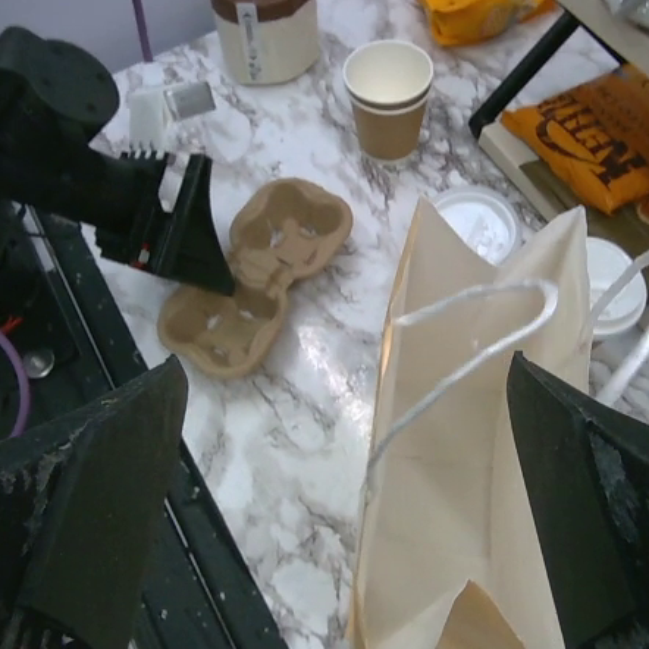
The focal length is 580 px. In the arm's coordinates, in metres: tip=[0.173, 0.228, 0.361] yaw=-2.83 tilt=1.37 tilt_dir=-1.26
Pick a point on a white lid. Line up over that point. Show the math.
White lid: at (479, 215)
Going straight down, the gripper lands at: (368, 536)
Gap right in the image ≈ 0.110 m
Gap up in the image ≈ 0.277 m
Image right, in the arm's axes = (cos(yaw), sin(yaw)) = (cos(-2.83), sin(-2.83)) = (-0.952, -0.307)
Image up, in the arm's axes = (-sin(yaw), cos(yaw)) = (0.307, -0.952)
Move = gap right × image right + gap up × image up = 0.110 × (-0.952, -0.307) + 0.277 × (0.307, -0.952) = (-0.020, -0.297) m
Goal = tip + move = (0.173, 0.228) + (-0.020, -0.297) = (0.153, -0.069) m
Length of the move = √((-0.020)² + (-0.297)²) = 0.298 m
Lined up already (within 0.02 m)? 0.298 ≥ 0.02, so no
